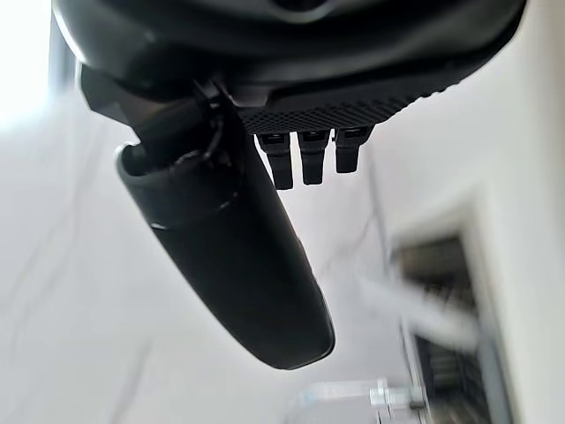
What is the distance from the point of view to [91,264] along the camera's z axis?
64.6cm

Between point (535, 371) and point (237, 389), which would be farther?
point (237, 389)

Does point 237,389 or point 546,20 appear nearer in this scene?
point 546,20

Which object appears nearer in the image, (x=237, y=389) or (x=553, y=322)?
(x=553, y=322)

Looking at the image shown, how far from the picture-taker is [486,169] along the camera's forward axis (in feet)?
0.664

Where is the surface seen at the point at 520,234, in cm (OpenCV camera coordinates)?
(15.8, 1.0, 17.3)

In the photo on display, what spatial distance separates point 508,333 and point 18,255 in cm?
96.0

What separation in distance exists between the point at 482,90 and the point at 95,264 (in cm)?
77.3

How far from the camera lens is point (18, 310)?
2.120 ft

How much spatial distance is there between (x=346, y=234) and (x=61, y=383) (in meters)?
0.731

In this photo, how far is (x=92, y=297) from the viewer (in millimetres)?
635

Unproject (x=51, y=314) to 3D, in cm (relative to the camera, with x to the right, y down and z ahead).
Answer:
(-54.2, 22.4, 62.9)

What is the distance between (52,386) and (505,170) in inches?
35.13

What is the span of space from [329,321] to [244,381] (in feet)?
1.797

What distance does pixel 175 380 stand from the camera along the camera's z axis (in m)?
0.579

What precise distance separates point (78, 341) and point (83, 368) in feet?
0.202

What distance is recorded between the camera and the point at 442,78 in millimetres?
50

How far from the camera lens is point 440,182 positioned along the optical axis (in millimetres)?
303

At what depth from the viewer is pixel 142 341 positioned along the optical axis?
600 millimetres

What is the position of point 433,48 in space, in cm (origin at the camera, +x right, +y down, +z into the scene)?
(2.6, -2.9, 4.5)

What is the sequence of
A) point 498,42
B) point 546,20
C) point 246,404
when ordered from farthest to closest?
1. point 246,404
2. point 546,20
3. point 498,42

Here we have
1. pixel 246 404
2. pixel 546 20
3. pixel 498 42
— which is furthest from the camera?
pixel 246 404

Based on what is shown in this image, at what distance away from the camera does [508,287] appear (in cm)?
19.1
